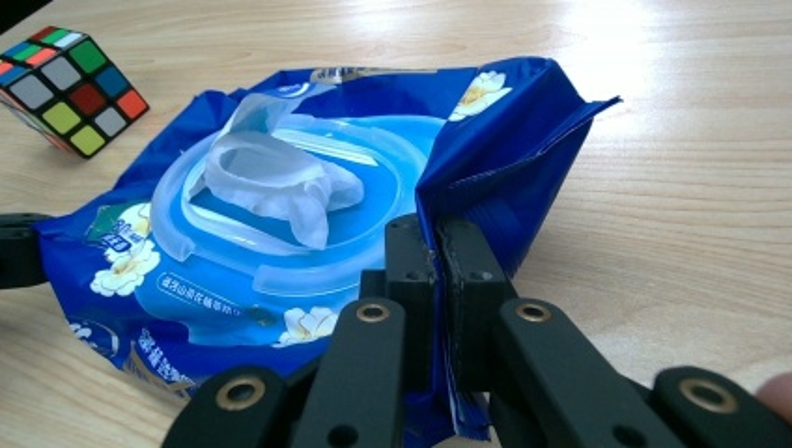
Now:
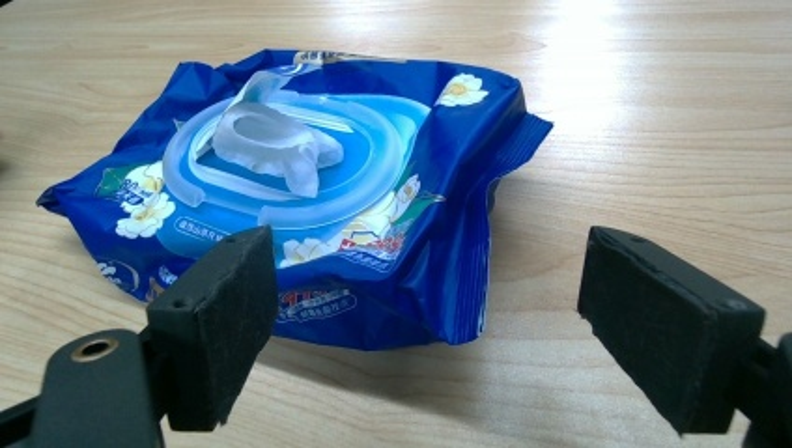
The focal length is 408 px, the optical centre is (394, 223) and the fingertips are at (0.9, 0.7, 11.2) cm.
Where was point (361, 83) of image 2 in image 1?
[385, 101]
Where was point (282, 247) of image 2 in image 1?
[284, 317]
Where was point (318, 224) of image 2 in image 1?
[329, 291]
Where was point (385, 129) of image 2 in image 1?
[414, 161]
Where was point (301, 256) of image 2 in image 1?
[306, 330]
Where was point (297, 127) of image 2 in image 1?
[306, 160]
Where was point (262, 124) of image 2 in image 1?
[263, 156]
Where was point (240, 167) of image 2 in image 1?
[239, 208]
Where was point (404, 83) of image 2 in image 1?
[434, 98]
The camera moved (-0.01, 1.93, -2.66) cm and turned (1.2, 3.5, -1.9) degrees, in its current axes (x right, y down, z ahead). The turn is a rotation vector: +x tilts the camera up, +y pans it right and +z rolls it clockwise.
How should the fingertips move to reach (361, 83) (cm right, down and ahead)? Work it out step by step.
In image 1: (385, 101)
Lens distortion: small
Corrected for the turn = (385, 101) rotated by (-1.2, -3.5, 1.9) degrees = (364, 109)
Parallax in y = 109 - 83 = 26 px
Pixels from centre = 109 - 223 = -114 px
Depth = (focal length * move down - pixels from centre * move ahead) / parallax = (408 * 1.93 - (-114) * (-2.66)) / 26 = (787.44 - 303.24) / 26 = 484.2 / 26 = 18.6 cm
Right of the camera = (x - centre x) * depth / focal length = (361 - 394) * 18.6 / 408 = -1.5 cm
Down from the camera = (y - centre y) * depth / focal length = (83 - 223) * 18.6 / 408 = -6.4 cm
From the fingertips = (right, down, depth) - fingertips = (-1.5, -6.4, 18.6) - (0.9, 0.7, 11.2) = (-2.4, -7.1, 7.4) cm
Would the fingertips close on that exact spot? no
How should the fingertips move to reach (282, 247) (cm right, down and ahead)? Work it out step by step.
In image 1: (284, 317)
Lens distortion: small
Corrected for the turn = (284, 317) rotated by (-1.2, -3.5, 1.9) degrees = (253, 324)
Parallax in y = 324 - 247 = 77 px
Pixels from centre = 324 - 223 = 101 px
Depth = (focal length * move down - pixels from centre * move ahead) / parallax = (408 * 1.93 - 101 * (-2.66)) / 77 = (787.44 - (-268.66)) / 77 = 1056.1 / 77 = 13.7 cm
Right of the camera = (x - centre x) * depth / focal length = (282 - 394) * 13.7 / 408 = -3.8 cm
Down from the camera = (y - centre y) * depth / focal length = (247 - 223) * 13.7 / 408 = 0.8 cm
From the fingertips = (right, down, depth) - fingertips = (-3.8, 0.8, 13.7) - (0.9, 0.7, 11.2) = (-4.7, 0.1, 2.5) cm
Would the fingertips close on that exact spot? no
